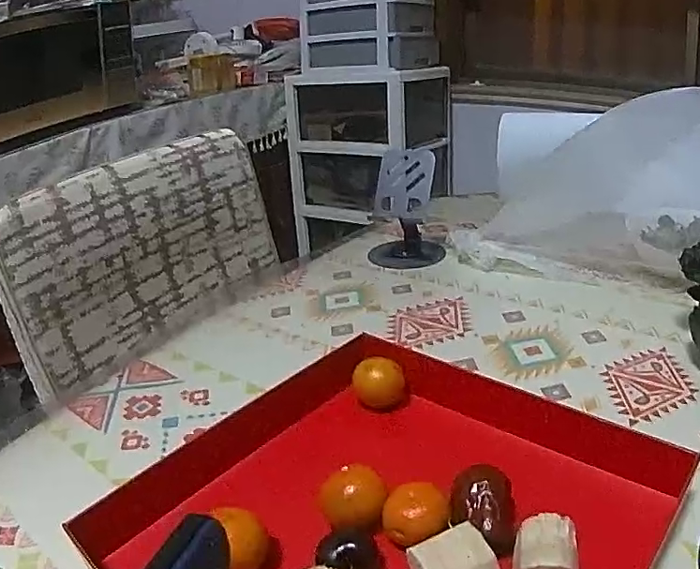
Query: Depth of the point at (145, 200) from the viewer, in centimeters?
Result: The point at (145, 200) sits about 68.8cm away.
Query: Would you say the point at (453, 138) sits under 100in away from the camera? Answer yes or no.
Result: yes
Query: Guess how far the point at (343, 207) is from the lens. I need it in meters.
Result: Roughly 1.707m.
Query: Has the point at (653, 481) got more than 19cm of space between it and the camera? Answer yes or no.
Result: yes
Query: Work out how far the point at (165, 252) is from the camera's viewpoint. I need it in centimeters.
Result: About 71.5cm.
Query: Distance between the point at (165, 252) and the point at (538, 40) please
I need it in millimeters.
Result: It comes to 1348mm.
